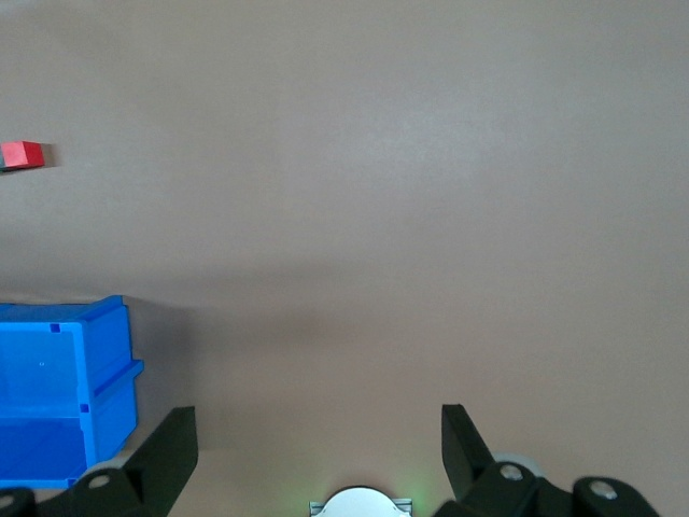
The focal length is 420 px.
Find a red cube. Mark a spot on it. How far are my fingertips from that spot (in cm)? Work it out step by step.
Where the fingertips would meet: pixel (319, 411), depth ~ 16.4 cm
Red cube: pixel (19, 155), depth ~ 62.1 cm
Forward = object depth - fingertip depth = 62.1 - 16.4 = 45.7 cm
Right of the fingertips ~ -48.2 cm
Down from the fingertips ~ -21.7 cm
Straight-line distance = sqrt(forward**2 + right**2 + down**2) = sqrt(45.7**2 + (-48.2)**2 + (-21.7)**2) = 69.9 cm
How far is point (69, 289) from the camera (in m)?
0.707
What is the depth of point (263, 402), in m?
0.730
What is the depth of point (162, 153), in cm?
66.4
